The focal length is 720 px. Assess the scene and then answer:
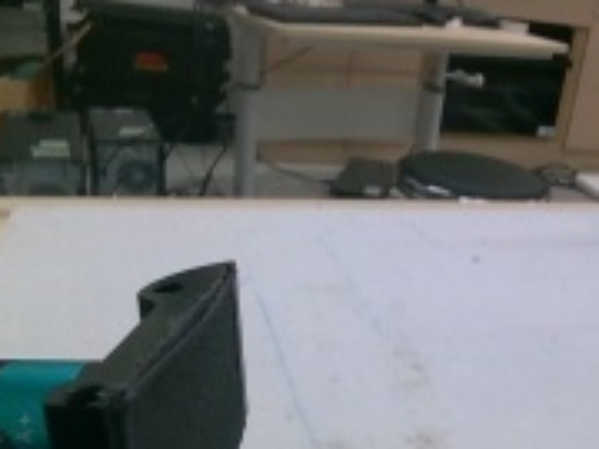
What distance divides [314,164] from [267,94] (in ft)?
2.898

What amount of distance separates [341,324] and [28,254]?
0.174 meters

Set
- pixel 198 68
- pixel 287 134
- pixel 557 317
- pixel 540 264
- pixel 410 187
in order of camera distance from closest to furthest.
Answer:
pixel 557 317, pixel 540 264, pixel 410 187, pixel 287 134, pixel 198 68

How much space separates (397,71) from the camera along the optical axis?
2.639 meters

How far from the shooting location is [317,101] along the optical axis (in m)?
2.018

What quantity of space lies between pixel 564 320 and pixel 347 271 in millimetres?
125

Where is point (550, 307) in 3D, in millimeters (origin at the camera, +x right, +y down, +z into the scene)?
(141, 47, 387)

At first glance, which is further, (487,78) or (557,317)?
(487,78)

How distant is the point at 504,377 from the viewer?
12.53 inches

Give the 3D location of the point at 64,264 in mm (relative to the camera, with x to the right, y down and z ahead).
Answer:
(-120, 22, 399)

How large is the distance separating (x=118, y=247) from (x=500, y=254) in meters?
0.233

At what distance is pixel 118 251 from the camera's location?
41.9cm

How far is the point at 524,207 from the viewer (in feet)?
1.786

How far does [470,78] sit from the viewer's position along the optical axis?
2660 mm

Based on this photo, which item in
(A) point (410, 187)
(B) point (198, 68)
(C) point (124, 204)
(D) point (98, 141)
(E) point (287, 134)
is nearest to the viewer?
(C) point (124, 204)

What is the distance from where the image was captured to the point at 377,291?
1.294ft

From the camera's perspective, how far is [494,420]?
287 mm

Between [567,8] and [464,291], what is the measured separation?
2.715m

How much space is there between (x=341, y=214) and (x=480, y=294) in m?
0.138

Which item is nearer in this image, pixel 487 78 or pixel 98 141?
pixel 98 141

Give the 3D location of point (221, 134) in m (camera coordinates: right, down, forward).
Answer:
(-0.281, -0.335, 2.836)

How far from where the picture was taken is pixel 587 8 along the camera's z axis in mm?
2802

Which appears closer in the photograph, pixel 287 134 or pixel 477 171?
pixel 477 171
